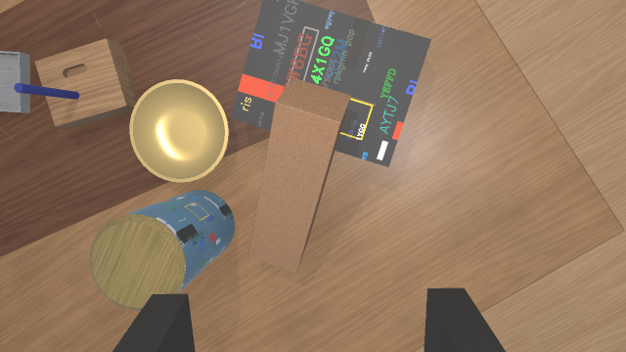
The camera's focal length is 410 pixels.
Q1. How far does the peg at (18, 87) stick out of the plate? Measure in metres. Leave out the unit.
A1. 0.06

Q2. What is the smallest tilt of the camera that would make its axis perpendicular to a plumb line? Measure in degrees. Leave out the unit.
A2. 82

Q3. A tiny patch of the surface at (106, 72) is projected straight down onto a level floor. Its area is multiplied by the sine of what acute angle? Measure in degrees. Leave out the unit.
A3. 90

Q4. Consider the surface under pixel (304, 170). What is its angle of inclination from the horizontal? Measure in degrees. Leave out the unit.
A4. 29

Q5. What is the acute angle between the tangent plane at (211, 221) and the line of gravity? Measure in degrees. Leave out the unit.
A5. 0

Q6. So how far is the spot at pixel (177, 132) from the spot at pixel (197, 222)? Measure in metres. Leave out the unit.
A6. 0.11

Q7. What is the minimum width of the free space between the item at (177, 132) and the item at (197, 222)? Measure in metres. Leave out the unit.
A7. 0.01

